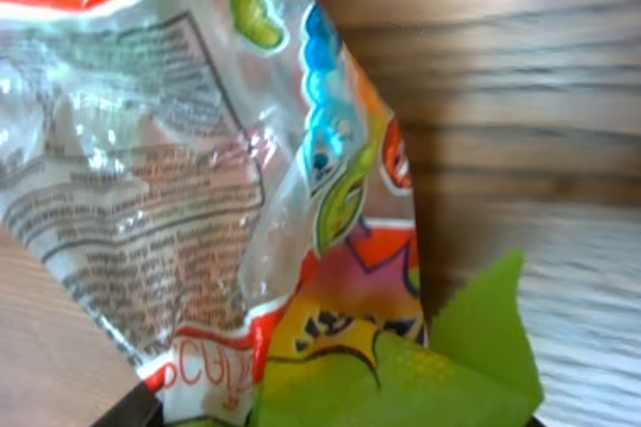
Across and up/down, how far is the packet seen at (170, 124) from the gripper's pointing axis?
left: 2.2 cm and up: 4.5 cm
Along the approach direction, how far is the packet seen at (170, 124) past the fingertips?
0.5 cm
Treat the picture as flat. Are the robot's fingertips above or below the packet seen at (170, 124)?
below
